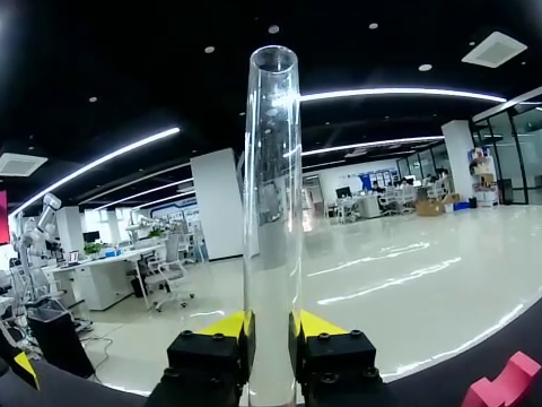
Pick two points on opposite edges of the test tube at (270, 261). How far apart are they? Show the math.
Real size: about 2.1 cm
Endpoints: (244, 261), (299, 261)
Apparent size = 299 - 244 = 55 px
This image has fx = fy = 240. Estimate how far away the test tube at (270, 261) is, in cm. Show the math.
Depth = focal length * real size / apparent size = 240 * 2.1 / 55 = 9.2 cm
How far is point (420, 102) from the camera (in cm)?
389.6
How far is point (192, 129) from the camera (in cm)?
359.0
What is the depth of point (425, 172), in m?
5.344
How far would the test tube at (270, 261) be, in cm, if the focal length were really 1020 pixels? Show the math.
Depth = focal length * real size / apparent size = 1020 * 2.1 / 55 = 38.9 cm
